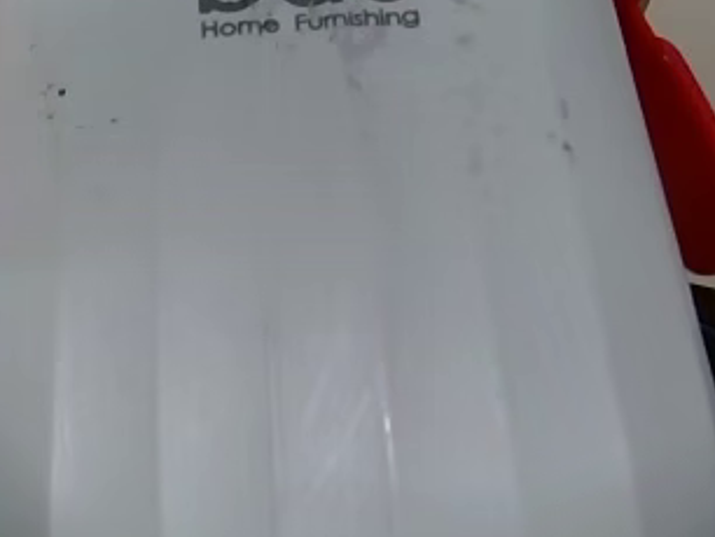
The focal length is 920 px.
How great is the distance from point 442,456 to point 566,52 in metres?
0.036

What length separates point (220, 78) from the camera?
76 mm

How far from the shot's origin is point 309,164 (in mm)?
73

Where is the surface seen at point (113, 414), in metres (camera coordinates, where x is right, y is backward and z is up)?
(-0.017, -0.064, -0.010)

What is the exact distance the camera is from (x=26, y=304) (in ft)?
0.221

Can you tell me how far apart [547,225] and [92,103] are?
0.125ft

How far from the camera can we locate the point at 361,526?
0.063m

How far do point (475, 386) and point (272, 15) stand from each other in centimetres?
3.6

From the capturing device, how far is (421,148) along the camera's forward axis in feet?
0.242

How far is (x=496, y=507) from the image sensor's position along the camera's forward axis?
0.064m

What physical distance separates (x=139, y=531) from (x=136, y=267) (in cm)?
1.9

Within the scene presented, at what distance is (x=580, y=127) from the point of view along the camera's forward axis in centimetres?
7.6

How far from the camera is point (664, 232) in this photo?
0.076m

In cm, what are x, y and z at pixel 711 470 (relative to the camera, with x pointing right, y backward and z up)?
(2.5, -6.9, -1.4)

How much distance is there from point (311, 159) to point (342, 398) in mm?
19

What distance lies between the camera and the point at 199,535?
0.062 metres

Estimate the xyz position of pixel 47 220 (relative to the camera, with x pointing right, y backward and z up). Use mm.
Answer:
(-25, -70, 4)

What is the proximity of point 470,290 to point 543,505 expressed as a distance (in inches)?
0.62
